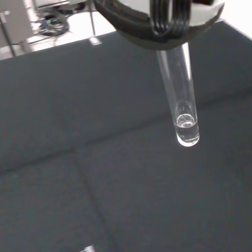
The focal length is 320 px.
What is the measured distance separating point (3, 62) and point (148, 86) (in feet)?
1.149

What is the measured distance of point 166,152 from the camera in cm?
53.0

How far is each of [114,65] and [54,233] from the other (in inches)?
15.92

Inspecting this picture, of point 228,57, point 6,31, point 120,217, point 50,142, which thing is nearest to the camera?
point 120,217

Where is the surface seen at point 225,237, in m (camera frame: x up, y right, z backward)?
(-0.145, 0.129, -0.424)

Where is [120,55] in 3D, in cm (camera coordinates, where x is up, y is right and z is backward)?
(16.4, -1.3, -74.8)

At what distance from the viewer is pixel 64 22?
7.568 ft

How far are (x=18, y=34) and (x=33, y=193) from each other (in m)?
1.538

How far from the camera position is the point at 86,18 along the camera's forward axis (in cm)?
242.4

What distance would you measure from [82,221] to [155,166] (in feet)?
0.467

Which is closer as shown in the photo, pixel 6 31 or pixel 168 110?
pixel 168 110

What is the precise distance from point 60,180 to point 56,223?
0.073 metres

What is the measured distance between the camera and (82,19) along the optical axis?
2.408m

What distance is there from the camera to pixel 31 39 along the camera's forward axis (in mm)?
2207

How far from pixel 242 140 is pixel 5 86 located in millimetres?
484

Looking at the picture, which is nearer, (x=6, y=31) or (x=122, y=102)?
(x=122, y=102)

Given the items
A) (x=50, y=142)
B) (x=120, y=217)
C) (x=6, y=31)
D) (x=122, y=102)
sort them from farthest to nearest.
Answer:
1. (x=6, y=31)
2. (x=122, y=102)
3. (x=50, y=142)
4. (x=120, y=217)

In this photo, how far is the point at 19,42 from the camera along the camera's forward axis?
1.865 meters

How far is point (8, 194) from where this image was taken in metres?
0.486

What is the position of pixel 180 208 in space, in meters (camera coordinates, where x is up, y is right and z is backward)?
(-0.116, 0.077, -0.456)

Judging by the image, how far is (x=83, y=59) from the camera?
74.2 cm

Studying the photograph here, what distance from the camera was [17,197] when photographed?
0.480 metres
